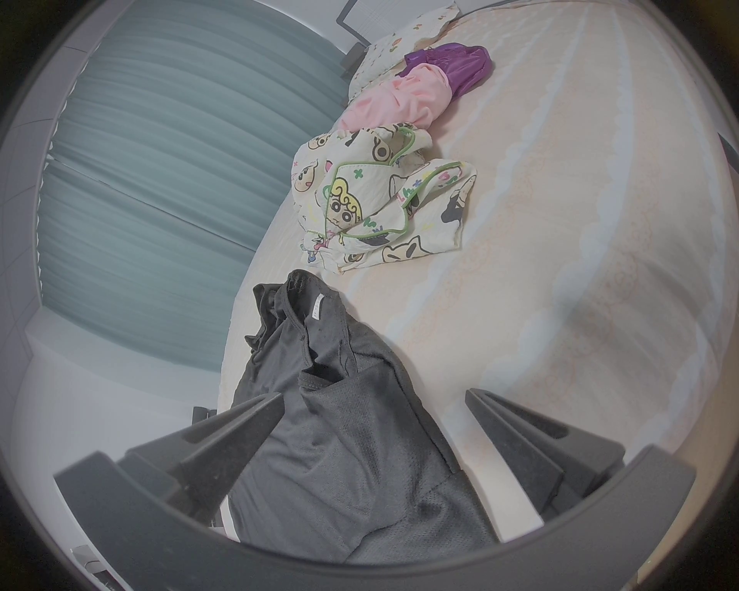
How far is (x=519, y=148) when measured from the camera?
0.108 metres

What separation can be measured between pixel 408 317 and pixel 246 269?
1806 mm

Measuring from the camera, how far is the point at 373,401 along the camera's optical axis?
115 mm

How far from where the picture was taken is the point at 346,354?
161 millimetres

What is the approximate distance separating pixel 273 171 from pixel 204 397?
2355mm

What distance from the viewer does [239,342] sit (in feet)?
2.017

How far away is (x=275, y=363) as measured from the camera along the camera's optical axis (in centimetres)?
28.4

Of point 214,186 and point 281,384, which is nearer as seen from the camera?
point 281,384

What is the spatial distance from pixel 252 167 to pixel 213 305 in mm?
1284

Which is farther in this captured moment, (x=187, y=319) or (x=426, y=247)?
(x=187, y=319)

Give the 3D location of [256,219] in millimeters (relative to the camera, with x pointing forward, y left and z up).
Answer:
(1368, 876, 598)

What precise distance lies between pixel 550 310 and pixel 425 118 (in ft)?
0.682

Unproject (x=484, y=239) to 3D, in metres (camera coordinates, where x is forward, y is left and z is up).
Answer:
(0.115, -0.075, 0.036)

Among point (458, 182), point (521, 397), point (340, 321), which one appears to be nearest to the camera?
point (521, 397)

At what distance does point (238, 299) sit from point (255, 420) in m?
1.252

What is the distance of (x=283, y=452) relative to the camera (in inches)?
7.11

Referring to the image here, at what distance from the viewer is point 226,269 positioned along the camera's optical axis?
1488 millimetres

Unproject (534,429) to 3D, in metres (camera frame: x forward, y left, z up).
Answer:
(0.046, -0.054, -0.044)

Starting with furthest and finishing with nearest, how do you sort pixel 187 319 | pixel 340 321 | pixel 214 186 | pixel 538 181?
1. pixel 187 319
2. pixel 214 186
3. pixel 340 321
4. pixel 538 181

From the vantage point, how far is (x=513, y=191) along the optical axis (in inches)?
4.22

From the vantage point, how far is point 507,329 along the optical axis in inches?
3.54

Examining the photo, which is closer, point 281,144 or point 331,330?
point 331,330

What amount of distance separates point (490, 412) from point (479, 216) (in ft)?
0.395
